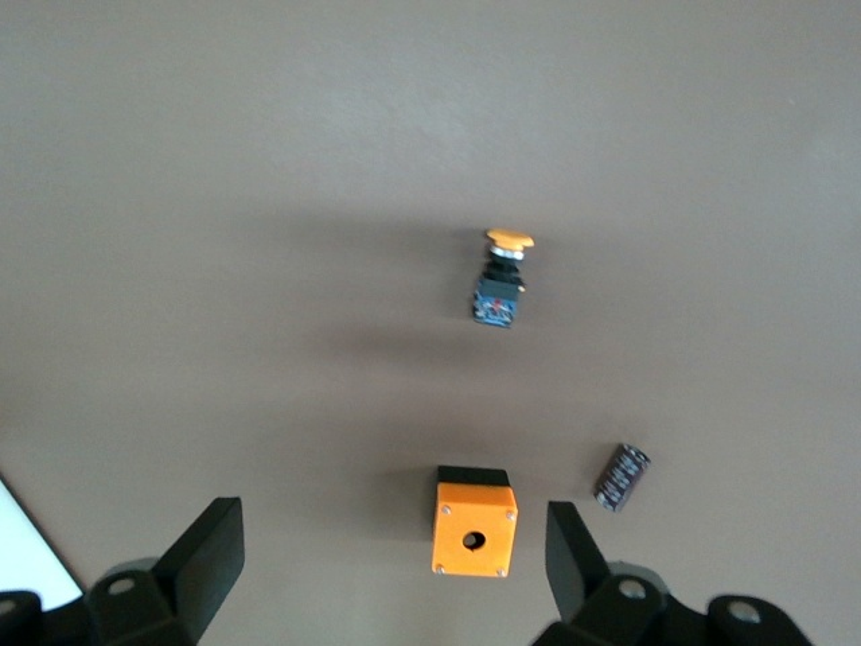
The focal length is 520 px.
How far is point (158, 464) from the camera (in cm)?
52.1
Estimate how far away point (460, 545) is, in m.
0.481
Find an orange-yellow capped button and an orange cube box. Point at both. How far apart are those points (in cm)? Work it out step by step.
Orange-yellow capped button: at (505, 277), depth ~ 44.4 cm
Orange cube box: at (474, 524), depth ~ 47.5 cm
Gap in the image plane ~ 22.4 cm
Depth gap = 47.5 - 44.4 = 3.1 cm
Distance = sqrt(gap in the image plane**2 + depth gap**2) = sqrt(22.4**2 + 3.1**2) = 22.6 cm
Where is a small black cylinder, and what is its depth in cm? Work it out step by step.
Location: (622, 477)
Edge pixels: (602, 505), (637, 448)
Apparent span = sqrt((637 - 602)**2 + (505 - 448)**2) = 67 px
Physical span ~ 6.8 cm
Distance from the camera = focal length * physical span / apparent span = 520 * 6.8 / 67 = 52.8 cm
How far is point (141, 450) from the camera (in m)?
0.516
